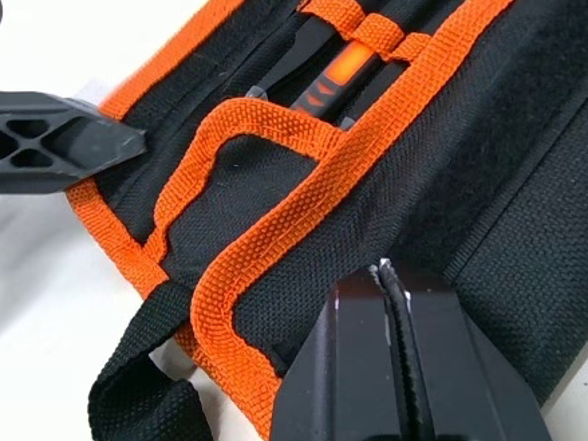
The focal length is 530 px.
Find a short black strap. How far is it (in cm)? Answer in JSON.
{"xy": [148, 420], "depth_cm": 10.9}
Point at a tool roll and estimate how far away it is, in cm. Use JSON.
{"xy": [489, 106], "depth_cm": 11.0}
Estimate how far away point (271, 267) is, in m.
0.115
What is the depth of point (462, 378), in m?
0.065
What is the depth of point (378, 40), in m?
0.147
